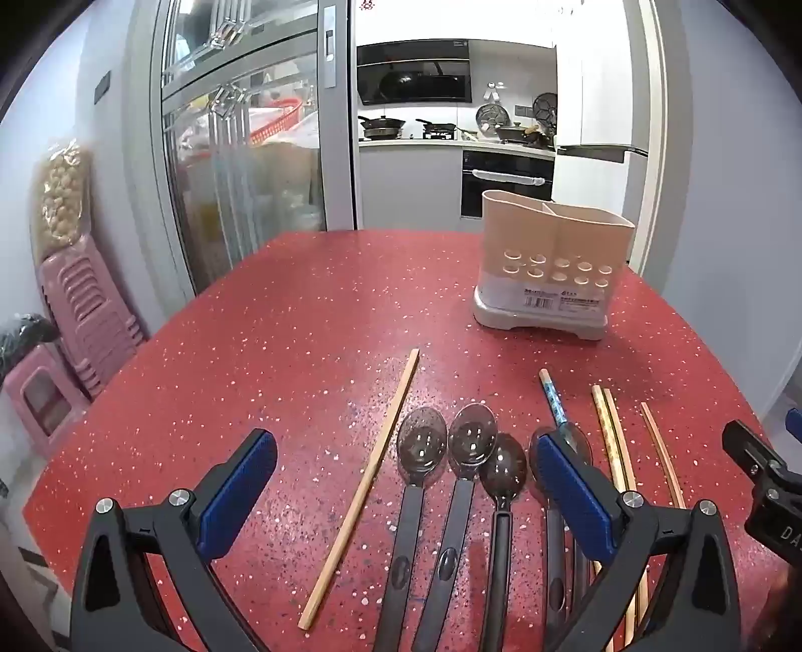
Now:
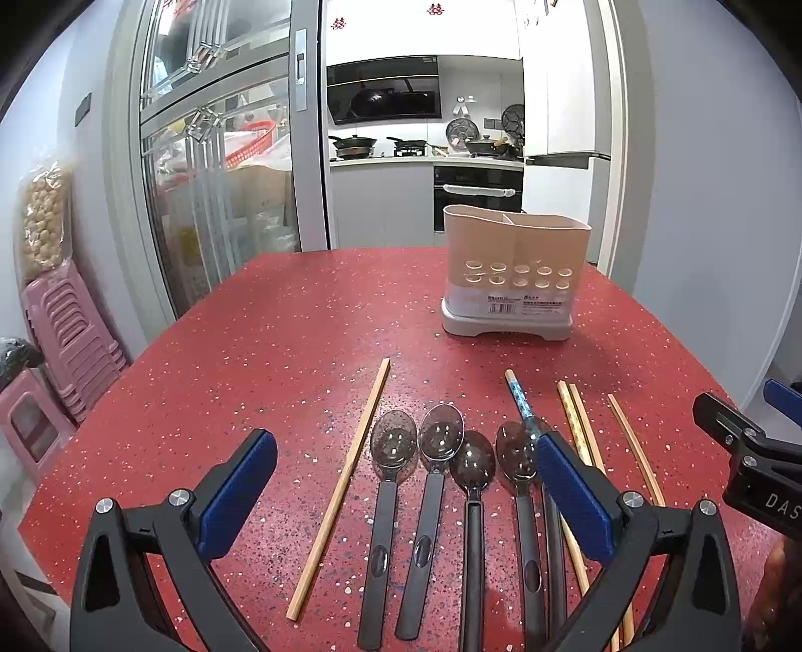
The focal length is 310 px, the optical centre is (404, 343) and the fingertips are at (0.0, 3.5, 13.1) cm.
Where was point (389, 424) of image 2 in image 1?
[417, 422]
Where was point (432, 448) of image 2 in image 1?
[463, 452]
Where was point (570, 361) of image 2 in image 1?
[604, 364]
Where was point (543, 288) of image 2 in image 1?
[582, 284]
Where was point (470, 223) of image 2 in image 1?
[512, 211]
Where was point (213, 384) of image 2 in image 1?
[229, 368]
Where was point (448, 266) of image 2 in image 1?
[483, 254]
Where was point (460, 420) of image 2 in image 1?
[492, 421]
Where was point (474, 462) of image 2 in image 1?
[505, 468]
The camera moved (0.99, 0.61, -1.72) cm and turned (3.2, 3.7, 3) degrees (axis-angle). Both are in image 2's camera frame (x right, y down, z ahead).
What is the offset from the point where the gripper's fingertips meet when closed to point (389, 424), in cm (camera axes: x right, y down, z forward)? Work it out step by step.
Match in image 1: (417, 422)
Lens distortion: small
Corrected for the turn = (417, 422) rotated by (-3.2, -3.7, -3) degrees = (402, 440)
Parallax in y = 440 - 424 = 16 px
Pixels from centre = 440 - 343 = 97 px
Depth = (focal length · move down - pixels from centre · move ahead) / parallax = (310 · 0.61 - 97 · (-1.72)) / 16 = (189.1 - (-166.84)) / 16 = 355.94 / 16 = 22.2 cm
Right of the camera ≈ -1.1 cm
Down from the camera ≈ 6.0 cm
Offset = (right, down, depth) - fingertips = (-1.1, 6.0, 22.2) - (0.0, 3.5, 13.1) = (-1.1, 2.5, 9.1) cm
Between the fingers? no
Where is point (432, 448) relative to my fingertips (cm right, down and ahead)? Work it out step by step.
Match in image 1: (463, 452)
Lens distortion: small
Corrected for the turn = (463, 452) rotated by (-3.2, -3.7, -3) degrees = (450, 468)
Parallax in y = 468 - 448 = 20 px
Pixels from centre = 468 - 343 = 125 px
Depth = (focal length · move down - pixels from centre · move ahead) / parallax = (310 · 0.61 - 125 · (-1.72)) / 20 = (189.1 - (-215)) / 20 = 404.1 / 20 = 20.2 cm
Right of the camera ≈ 1.9 cm
Down from the camera ≈ 7.2 cm
Offset = (right, down, depth) - fingertips = (1.9, 7.2, 20.2) - (0.0, 3.5, 13.1) = (1.9, 3.7, 7.1) cm
Between the fingers? no
